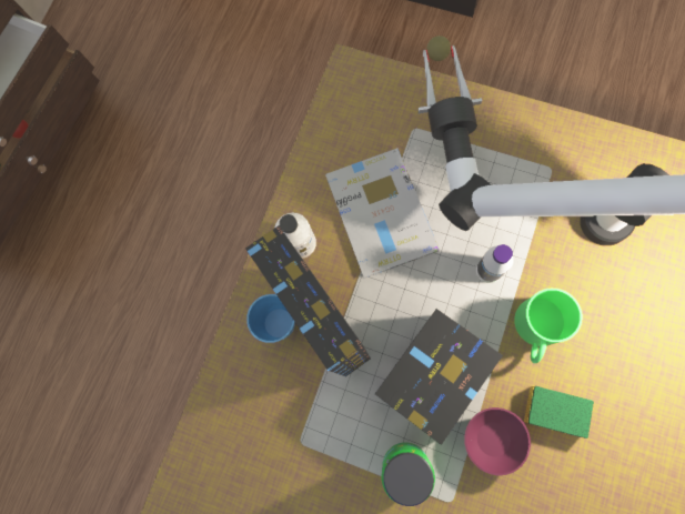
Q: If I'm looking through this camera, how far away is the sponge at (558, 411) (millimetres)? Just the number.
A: 912
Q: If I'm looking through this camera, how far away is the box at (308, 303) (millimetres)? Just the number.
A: 715
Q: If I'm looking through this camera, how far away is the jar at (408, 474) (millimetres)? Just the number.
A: 803
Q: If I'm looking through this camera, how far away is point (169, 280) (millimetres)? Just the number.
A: 1841
